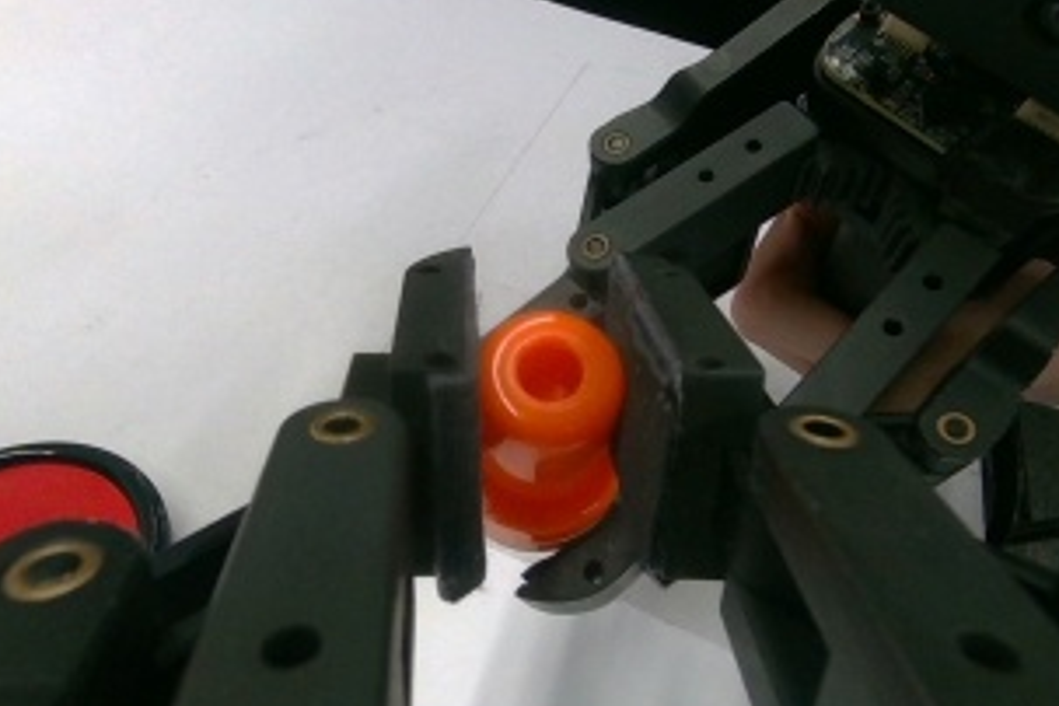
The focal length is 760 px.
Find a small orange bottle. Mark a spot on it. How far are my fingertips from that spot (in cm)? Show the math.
Where the fingertips would meet: at (522, 355), depth ≈ 10.8 cm
Small orange bottle: at (546, 358), depth ≈ 10.2 cm
Ahead = object depth − fingertip depth = 10.2 − 10.8 = -0.6 cm
Right of the fingertips ≈ 0.3 cm
Down from the fingertips ≈ 0.1 cm
Distance = √(ahead² + right² + down²) = √((-0.6)² + 0.3² + 0.1²) = 0.7 cm
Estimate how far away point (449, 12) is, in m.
0.418
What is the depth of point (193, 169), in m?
0.301
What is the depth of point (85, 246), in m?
0.265
